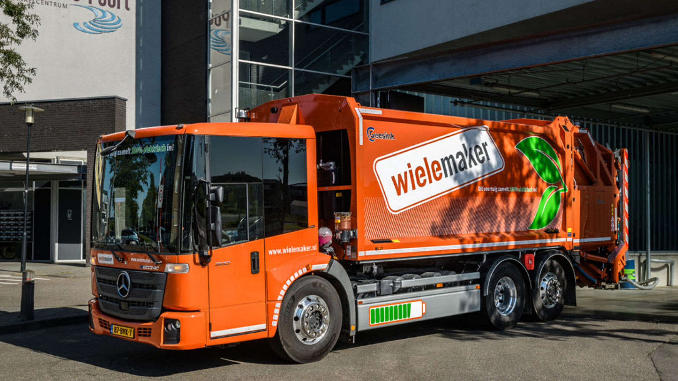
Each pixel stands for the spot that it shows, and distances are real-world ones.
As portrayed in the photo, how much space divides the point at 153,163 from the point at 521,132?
20.2ft

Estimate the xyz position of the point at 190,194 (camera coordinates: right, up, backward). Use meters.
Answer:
(-1.60, -0.04, -7.20)

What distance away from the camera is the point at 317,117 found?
29.0 ft

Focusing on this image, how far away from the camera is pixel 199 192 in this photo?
720 cm

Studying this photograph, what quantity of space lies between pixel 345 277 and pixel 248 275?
4.56 ft

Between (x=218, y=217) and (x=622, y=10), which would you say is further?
(x=622, y=10)

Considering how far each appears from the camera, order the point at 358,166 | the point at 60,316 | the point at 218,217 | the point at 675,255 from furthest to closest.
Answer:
the point at 675,255 > the point at 60,316 > the point at 358,166 > the point at 218,217

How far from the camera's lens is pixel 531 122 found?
1176 centimetres

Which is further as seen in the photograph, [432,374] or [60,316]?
[60,316]

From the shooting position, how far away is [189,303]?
7.12 m

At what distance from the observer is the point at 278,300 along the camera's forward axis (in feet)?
25.4

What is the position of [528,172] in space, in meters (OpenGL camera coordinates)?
(3.10, 0.29, -10.97)

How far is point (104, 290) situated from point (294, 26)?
14.0 meters

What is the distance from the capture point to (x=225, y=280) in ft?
24.2

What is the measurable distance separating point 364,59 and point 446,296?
13.8 metres

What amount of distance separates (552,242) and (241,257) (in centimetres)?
597

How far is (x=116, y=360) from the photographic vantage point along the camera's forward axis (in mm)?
8242

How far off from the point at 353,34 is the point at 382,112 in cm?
1359

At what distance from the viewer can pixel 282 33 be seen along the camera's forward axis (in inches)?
798

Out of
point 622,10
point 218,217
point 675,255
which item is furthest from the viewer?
point 675,255

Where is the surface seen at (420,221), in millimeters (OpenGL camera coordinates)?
(1131, -438, -9336)

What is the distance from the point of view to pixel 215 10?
20609 mm

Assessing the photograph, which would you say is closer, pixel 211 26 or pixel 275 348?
pixel 275 348
